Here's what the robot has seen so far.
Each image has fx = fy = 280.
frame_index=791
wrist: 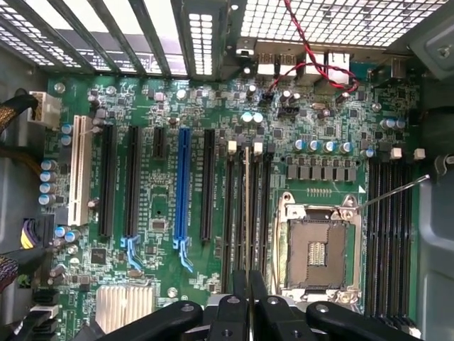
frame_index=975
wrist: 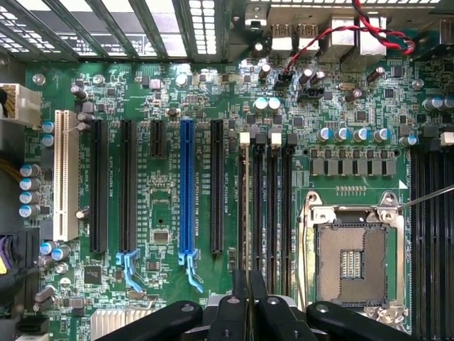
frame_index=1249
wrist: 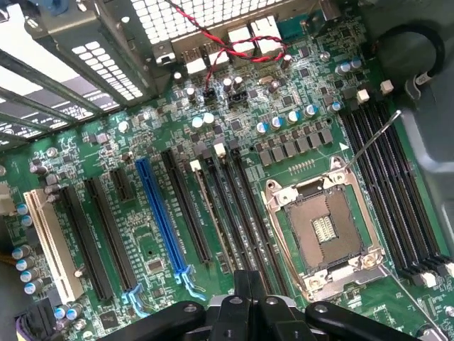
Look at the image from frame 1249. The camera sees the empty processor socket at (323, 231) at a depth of twenty-two centimetres.
